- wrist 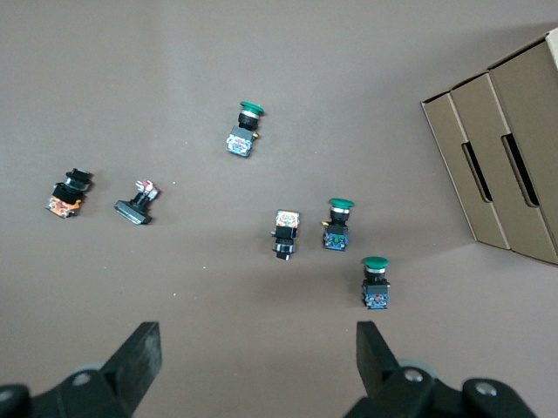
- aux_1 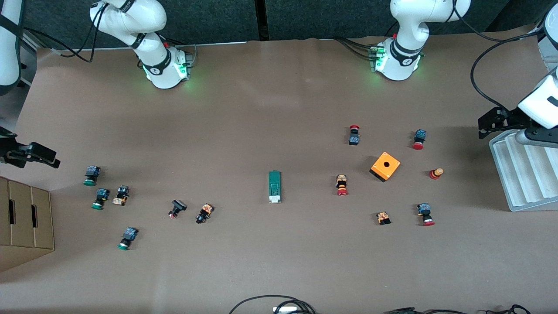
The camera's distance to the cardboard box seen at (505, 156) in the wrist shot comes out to 38.3 cm.
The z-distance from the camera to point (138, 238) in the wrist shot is 54.4 cm.
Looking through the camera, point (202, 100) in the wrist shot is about 52.4 cm away.
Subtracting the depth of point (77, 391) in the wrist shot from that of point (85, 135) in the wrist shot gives 43.2 cm.
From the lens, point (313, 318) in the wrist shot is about 55.6 cm away.
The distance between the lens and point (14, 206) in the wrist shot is 54.0 cm.
